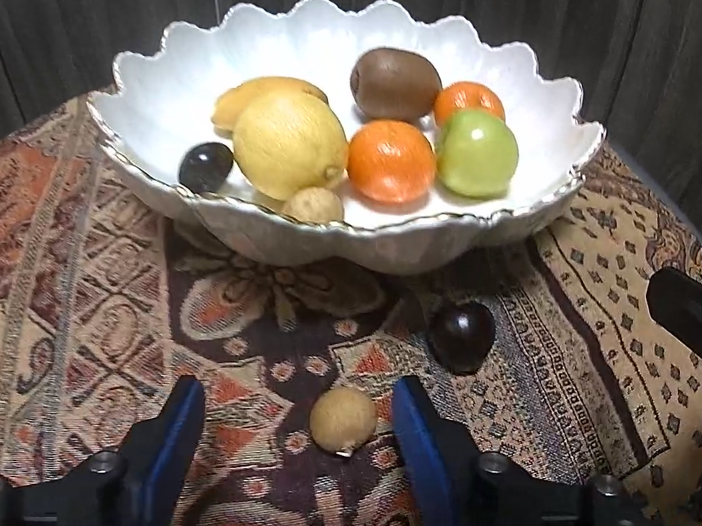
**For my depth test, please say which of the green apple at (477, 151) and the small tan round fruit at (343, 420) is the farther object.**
the green apple

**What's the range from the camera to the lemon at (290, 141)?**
roughly 17.1 cm

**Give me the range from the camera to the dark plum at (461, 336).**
roughly 14.5 cm

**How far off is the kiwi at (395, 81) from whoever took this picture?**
roughly 22.6 cm

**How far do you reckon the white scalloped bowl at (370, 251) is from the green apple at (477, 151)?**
roughly 10.0 cm

